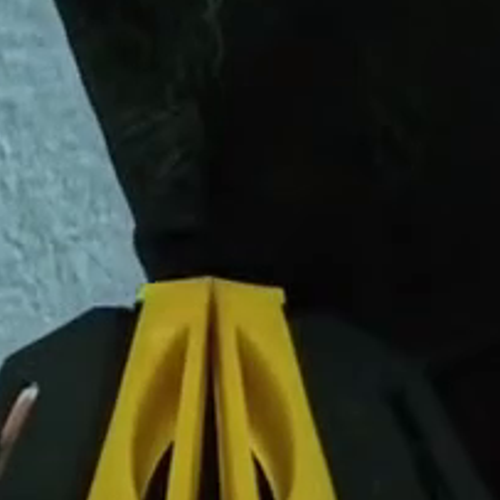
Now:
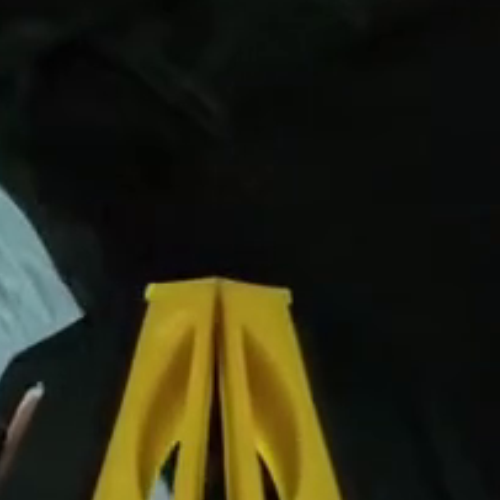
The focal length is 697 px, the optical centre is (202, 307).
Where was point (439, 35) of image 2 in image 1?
out of view
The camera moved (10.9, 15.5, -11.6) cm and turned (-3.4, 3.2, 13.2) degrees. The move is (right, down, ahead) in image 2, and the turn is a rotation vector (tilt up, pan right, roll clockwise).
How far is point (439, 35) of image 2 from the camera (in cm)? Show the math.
Same point in image 1: out of view, so can't triangulate
Depth by eye: about 37.0 cm
